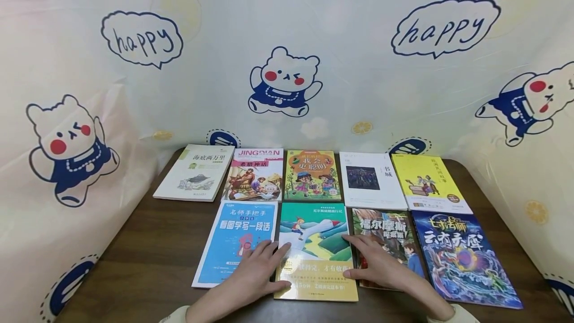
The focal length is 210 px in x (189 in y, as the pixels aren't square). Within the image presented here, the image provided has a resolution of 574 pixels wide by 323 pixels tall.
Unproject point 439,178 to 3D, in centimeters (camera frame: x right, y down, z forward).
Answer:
(45.6, 6.2, 66.3)

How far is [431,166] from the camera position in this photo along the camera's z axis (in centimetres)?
70.1

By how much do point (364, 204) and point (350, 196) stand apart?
0.04 m

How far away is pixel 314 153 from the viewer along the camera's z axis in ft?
2.43

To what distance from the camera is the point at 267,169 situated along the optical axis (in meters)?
0.68

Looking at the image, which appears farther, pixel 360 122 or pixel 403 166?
pixel 403 166

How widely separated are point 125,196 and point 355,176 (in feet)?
2.11

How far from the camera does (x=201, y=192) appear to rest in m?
0.60

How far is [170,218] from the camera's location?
0.56m

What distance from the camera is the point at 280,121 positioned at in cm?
65.5

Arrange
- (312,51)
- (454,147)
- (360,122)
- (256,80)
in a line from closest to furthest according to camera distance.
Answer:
1. (312,51)
2. (256,80)
3. (360,122)
4. (454,147)

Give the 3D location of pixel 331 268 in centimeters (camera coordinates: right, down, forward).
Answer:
(7.9, 25.8, 45.8)

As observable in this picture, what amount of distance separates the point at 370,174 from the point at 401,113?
0.22 m

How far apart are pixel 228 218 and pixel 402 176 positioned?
21.37 inches

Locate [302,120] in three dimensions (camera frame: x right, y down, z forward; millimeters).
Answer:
(23, -139, 649)

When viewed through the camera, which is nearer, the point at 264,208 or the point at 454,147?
the point at 264,208

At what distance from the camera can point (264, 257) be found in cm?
41.6

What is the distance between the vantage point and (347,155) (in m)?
0.74

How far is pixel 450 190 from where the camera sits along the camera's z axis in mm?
629

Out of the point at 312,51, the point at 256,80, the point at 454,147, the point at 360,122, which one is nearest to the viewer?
the point at 312,51

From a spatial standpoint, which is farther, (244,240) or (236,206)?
(236,206)

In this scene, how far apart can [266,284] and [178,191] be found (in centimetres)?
39.4

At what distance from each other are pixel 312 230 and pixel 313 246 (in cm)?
4.4
